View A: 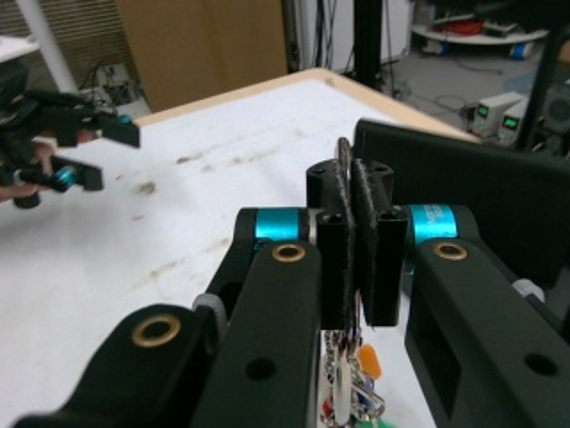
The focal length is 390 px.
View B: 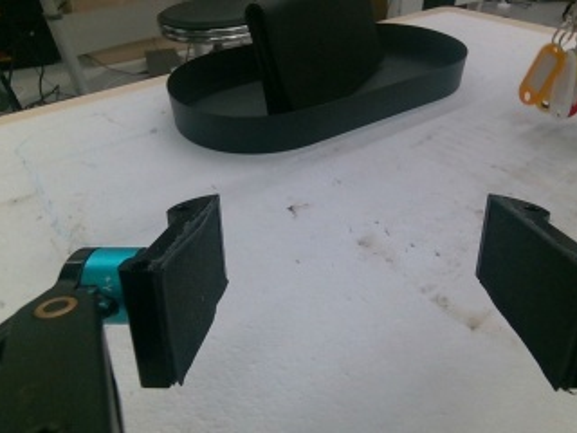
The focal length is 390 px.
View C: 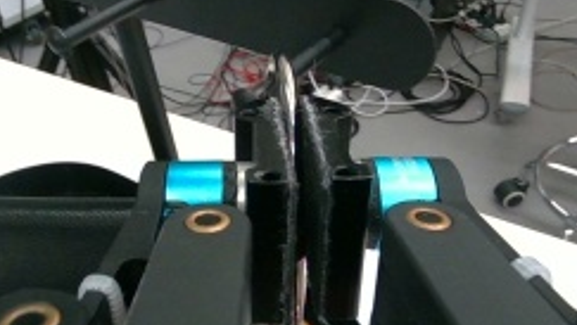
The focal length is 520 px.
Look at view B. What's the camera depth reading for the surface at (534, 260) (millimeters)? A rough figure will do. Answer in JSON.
{"answer_mm": 81}

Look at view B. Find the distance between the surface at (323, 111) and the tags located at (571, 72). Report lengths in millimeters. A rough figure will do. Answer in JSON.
{"answer_mm": 181}

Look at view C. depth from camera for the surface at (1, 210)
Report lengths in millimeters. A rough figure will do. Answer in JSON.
{"answer_mm": 218}

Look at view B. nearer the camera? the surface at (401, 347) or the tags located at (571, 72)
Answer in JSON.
{"answer": "surface at (401, 347)"}

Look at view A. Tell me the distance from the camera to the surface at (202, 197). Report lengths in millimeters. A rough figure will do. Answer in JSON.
{"answer_mm": 442}

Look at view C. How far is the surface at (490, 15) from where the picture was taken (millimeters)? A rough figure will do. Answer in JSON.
{"answer_mm": 1826}

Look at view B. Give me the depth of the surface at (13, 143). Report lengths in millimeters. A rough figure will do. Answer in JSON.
{"answer_mm": 324}

